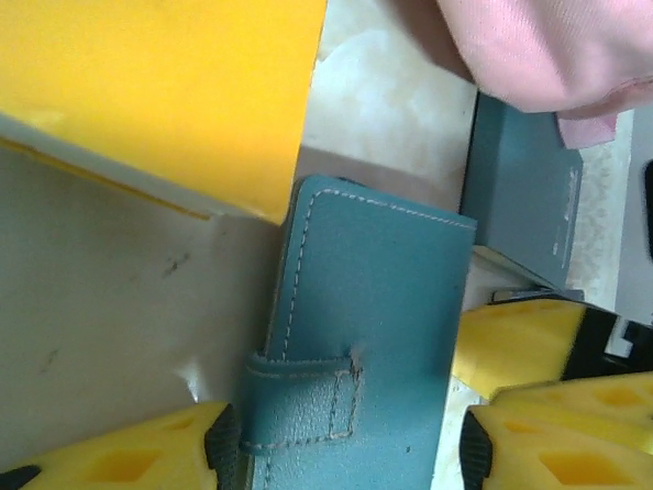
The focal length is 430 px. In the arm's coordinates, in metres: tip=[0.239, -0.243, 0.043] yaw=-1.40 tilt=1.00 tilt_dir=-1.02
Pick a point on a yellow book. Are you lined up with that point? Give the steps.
Yellow book: pixel (154, 88)
Going straight down, the gripper lands at: (322, 411)
Gap right in the picture ≈ -0.039 m
Gap up in the picture ≈ 0.062 m
Picture right, in the arm's axes = (cos(yaw), sin(yaw)) = (cos(-1.40), sin(-1.40)) = (0.170, -0.985)
Picture up, in the arm's axes = (-sin(yaw), cos(yaw)) = (0.985, 0.170)
Move = gap right × picture right + gap up × picture up = -0.039 × (0.170, -0.985) + 0.062 × (0.985, 0.170) = (0.054, 0.049) m
Goal = tip + move = (0.239, -0.243) + (0.054, 0.049) = (0.293, -0.194) m
Distance to move = √(0.054² + 0.049²) = 0.073 m
Lined up (within 0.02 m)? 0.073 ≥ 0.02, so no
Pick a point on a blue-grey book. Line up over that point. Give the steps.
Blue-grey book: pixel (522, 199)
Going straight down, the gripper lands at: (322, 411)
Gap right in the picture ≈ 0.145 m
Gap up in the picture ≈ 0.048 m
Picture right, in the arm's axes = (cos(yaw), sin(yaw)) = (cos(-1.40), sin(-1.40)) = (0.170, -0.985)
Picture up, in the arm's axes = (-sin(yaw), cos(yaw)) = (0.985, 0.170)
Move = gap right × picture right + gap up × picture up = 0.145 × (0.170, -0.985) + 0.048 × (0.985, 0.170) = (0.072, -0.135) m
Goal = tip + move = (0.239, -0.243) + (0.072, -0.135) = (0.311, -0.378) m
Distance to move = √(0.072² + (-0.135)²) = 0.153 m
Lined up before the move (within 0.02 m)? 0.153 ≥ 0.02, so no
